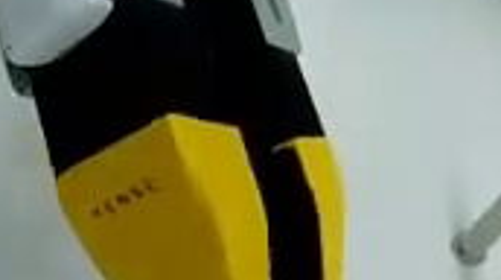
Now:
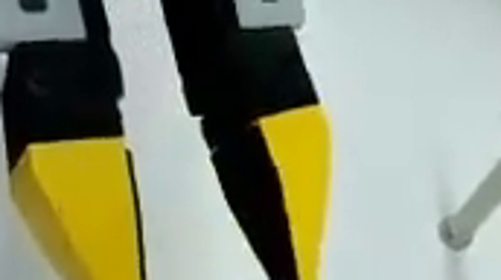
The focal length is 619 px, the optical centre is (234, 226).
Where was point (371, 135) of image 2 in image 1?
[385, 143]
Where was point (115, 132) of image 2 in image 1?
moved
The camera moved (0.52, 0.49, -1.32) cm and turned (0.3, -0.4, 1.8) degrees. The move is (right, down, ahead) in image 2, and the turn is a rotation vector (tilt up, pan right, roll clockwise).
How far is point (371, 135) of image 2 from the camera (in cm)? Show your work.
Match in image 1: (385, 143)
Lens distortion: small
With the camera's turn undone = (385, 143) rotated by (-0.3, 0.4, -1.8) degrees = (387, 141)
Shift in x = 387 − 371 = 16 px
Pixels from centre = 387 − 234 = 153 px
Depth = (focal length × move right − pixels from centre × move ahead) ÷ shift = (619 × 0.52 − 153 × (-1.32)) ÷ 16 = (321.88 − (-201.96)) ÷ 16 = 523.84 ÷ 16 = 32.7 cm
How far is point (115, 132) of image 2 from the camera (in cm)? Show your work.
Match in image 1: it moved, so can't triangulate
Depth ≈ 12.3 cm
